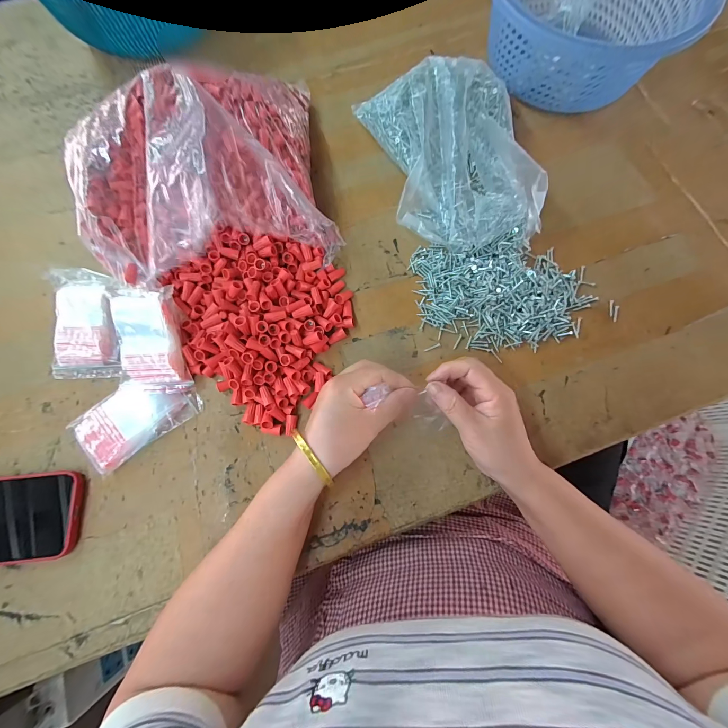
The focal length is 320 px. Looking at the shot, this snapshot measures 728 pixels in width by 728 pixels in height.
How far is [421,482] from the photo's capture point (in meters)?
0.335

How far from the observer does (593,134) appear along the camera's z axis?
45.5 centimetres

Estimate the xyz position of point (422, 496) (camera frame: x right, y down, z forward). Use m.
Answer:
(0.060, 0.138, 0.331)

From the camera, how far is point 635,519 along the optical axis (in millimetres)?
945

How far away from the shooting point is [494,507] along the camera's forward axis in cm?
44.8

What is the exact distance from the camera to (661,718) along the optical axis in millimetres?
161

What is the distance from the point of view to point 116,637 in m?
0.301

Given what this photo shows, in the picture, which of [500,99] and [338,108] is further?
[338,108]

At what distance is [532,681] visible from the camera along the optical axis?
0.596 feet

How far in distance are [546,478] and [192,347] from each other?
0.375 metres

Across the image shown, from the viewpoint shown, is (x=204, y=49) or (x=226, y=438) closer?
(x=226, y=438)

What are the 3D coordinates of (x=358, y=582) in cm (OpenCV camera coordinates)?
(-0.5, 21.6, 31.7)

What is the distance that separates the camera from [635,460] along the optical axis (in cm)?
95.3

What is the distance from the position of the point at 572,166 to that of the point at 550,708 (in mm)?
565

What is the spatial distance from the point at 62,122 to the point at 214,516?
0.584m

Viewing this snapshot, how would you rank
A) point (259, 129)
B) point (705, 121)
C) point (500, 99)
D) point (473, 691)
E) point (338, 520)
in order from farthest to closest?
point (705, 121) → point (500, 99) → point (259, 129) → point (338, 520) → point (473, 691)

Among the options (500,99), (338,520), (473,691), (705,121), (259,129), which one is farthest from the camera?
(705,121)

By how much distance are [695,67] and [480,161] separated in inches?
14.69

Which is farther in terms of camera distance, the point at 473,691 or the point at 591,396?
the point at 591,396

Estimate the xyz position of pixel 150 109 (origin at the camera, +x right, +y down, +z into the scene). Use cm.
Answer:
(-22.6, -26.9, 33.8)

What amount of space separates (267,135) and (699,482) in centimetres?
139.3

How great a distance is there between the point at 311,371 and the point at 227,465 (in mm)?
132

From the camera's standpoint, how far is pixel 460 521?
36.8 cm
